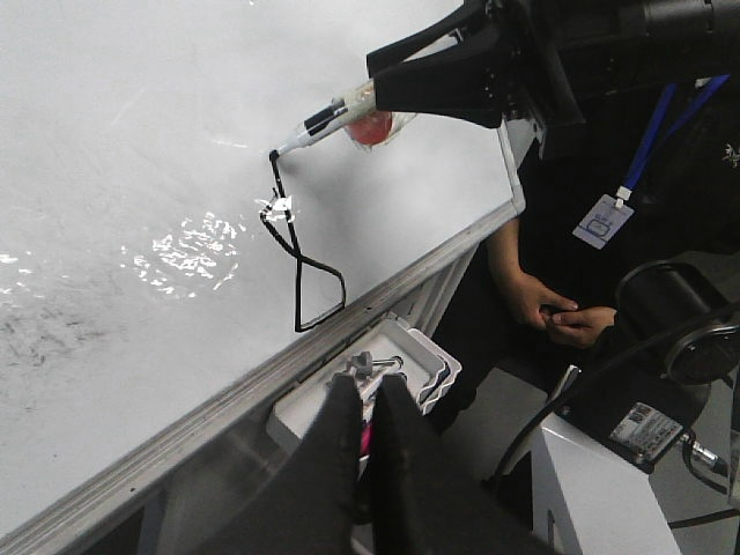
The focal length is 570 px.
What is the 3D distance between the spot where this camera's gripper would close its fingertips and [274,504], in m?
0.05

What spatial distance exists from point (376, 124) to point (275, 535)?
28.9 centimetres

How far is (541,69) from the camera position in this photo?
279mm

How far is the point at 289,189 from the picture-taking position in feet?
1.17

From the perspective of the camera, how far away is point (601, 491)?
489 mm

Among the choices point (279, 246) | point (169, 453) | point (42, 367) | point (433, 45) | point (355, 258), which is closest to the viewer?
point (42, 367)

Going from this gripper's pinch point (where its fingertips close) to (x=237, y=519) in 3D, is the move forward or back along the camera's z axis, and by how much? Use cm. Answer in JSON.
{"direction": "back", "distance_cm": 5.1}

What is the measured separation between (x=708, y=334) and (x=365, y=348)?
0.31m

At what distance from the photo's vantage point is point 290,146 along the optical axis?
1.135 ft

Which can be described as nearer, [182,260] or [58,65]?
[58,65]

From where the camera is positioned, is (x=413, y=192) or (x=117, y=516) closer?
(x=117, y=516)

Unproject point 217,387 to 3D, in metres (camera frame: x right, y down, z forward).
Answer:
(-0.079, 0.069, 0.296)

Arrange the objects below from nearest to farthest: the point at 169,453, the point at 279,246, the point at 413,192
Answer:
the point at 169,453 → the point at 279,246 → the point at 413,192

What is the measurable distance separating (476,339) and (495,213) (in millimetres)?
473

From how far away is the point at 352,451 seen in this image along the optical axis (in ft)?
0.27

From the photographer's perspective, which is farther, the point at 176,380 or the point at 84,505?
the point at 176,380

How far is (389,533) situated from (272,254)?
0.892 ft

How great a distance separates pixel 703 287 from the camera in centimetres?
45.5

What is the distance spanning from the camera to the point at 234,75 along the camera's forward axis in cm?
33.0

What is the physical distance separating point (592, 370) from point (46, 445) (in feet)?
1.32

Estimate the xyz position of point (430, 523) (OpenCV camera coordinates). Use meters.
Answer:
(0.007, 0.031, 0.065)

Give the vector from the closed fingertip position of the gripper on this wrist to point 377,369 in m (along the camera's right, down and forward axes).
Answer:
(0.007, 0.084, 0.461)

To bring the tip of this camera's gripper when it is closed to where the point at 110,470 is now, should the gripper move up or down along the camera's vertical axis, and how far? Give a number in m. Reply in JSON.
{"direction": "down", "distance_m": 0.060}

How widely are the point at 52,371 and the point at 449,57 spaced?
236mm

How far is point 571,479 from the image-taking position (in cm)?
49.1

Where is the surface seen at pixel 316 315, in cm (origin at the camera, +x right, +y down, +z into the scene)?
(-3.5, 3.9, 36.3)

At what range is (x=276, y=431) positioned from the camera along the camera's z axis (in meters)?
0.48
